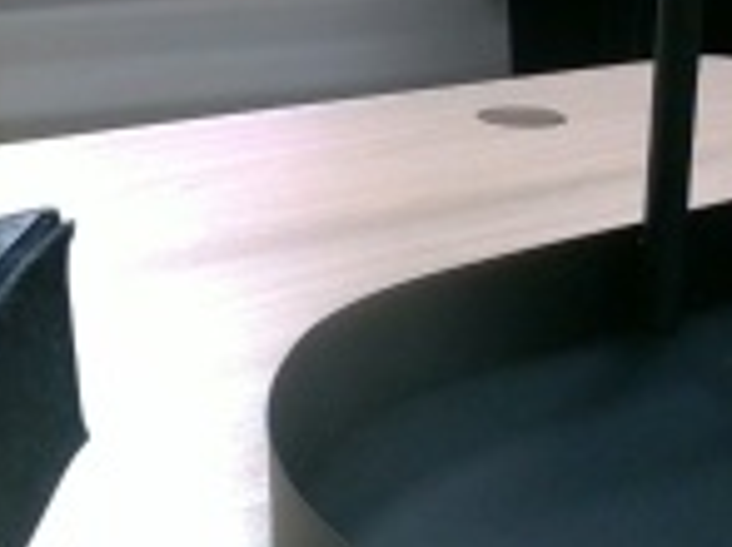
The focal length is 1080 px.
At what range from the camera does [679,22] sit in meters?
0.286

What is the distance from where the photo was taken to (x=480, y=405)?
0.276 metres

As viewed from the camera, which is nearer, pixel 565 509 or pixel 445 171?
pixel 565 509

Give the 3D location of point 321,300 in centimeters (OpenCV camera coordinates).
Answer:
(-1.4, 0.8, 34.8)

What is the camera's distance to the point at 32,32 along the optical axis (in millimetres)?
1429

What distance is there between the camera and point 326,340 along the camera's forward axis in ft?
0.826

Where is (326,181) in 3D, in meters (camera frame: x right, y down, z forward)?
(-0.017, -0.040, 0.465)

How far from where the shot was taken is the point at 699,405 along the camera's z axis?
276 mm

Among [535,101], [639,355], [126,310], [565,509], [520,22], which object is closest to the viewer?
[565,509]

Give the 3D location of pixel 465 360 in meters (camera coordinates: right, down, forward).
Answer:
(0.027, 0.023, 0.289)

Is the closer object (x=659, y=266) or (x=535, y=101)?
(x=659, y=266)

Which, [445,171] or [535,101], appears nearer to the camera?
[445,171]

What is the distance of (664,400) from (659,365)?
0.019 metres

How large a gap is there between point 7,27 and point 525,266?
1273mm

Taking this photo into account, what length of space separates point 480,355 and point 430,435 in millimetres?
38

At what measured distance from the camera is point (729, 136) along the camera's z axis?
0.539 m

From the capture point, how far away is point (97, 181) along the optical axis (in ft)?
1.520

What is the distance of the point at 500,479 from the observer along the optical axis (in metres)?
0.247

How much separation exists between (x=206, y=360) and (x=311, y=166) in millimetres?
194

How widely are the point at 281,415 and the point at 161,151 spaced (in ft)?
1.008

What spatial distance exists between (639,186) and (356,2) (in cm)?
121.5

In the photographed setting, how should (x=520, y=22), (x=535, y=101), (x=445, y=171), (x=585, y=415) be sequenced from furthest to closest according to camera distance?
(x=520, y=22), (x=535, y=101), (x=445, y=171), (x=585, y=415)

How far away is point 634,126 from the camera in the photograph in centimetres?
56.2
